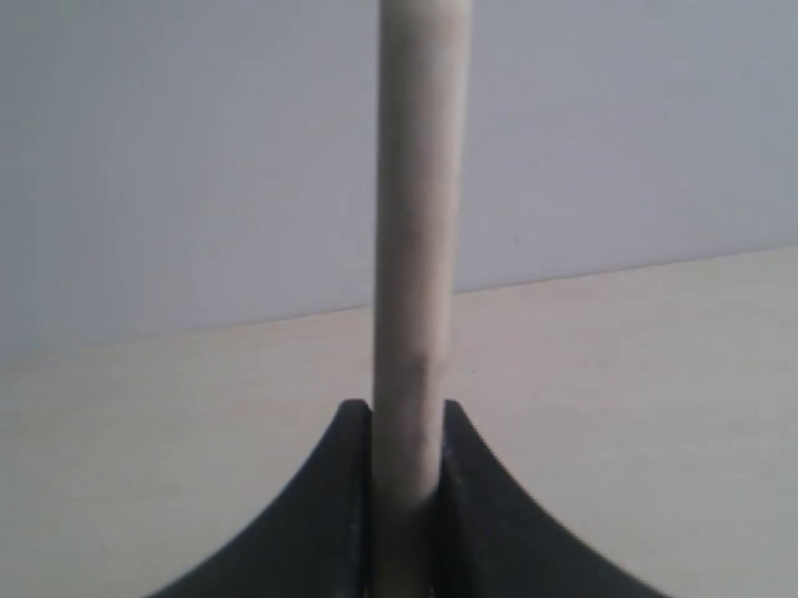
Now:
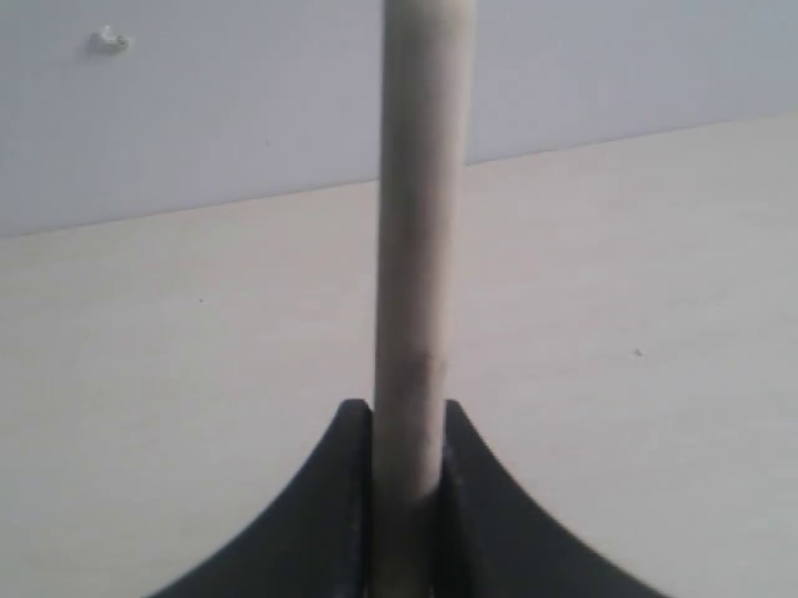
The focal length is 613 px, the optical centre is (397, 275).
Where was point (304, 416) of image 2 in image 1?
[572, 476]
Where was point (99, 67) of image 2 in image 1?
hidden
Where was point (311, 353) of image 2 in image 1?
[571, 423]
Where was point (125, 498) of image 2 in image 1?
hidden
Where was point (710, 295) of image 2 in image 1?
out of view
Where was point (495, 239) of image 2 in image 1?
[739, 332]
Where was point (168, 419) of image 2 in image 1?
hidden
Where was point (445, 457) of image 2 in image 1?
on the gripper
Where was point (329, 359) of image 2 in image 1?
[588, 430]
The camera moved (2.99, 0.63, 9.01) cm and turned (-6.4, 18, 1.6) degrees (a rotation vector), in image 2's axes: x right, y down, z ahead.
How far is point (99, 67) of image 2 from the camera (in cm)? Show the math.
Match in image 1: hidden, so can't triangulate
Depth by eye ≈ 39.7 cm
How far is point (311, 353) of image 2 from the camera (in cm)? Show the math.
Match in image 1: (571, 423)
Lens distortion: small
With the camera's turn undone = (571, 423) rotated by (6.4, -18, -1.6) degrees = (375, 345)
Disparity in x = 375 - 311 = 64 px
Pixels from centre = 375 - 397 = -22 px
Depth = (focal length * move right - pixels from centre * move ahead) / disparity = (613 * 2.99 - (-22) * 9.01) / 64 = (1832.87 - (-198.22)) / 64 = 2031.09 / 64 = 31.7 cm
